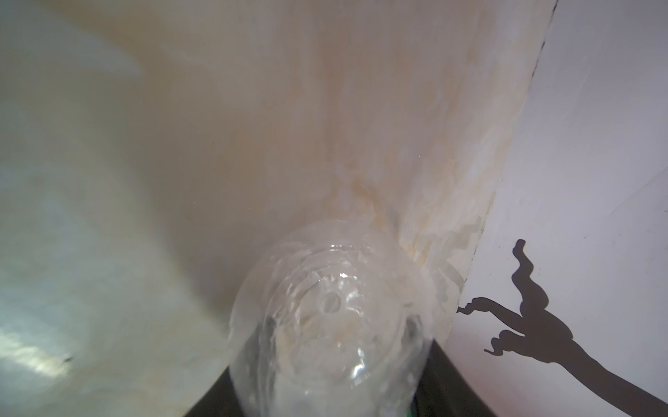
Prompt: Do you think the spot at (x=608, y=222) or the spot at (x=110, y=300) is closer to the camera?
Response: the spot at (x=110, y=300)

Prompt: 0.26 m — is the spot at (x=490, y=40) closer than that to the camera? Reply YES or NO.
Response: YES

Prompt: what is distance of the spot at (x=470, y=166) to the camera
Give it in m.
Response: 0.151 m

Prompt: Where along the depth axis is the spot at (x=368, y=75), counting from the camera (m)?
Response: 0.077 m

